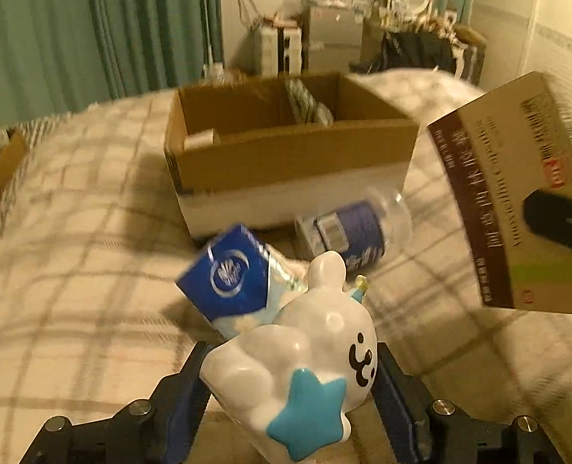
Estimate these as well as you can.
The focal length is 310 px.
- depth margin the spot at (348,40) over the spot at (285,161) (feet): 5
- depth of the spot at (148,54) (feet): 6
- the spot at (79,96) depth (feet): 5
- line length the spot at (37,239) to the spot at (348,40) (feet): 7
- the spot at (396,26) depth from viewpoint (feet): 6
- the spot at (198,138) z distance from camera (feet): 1
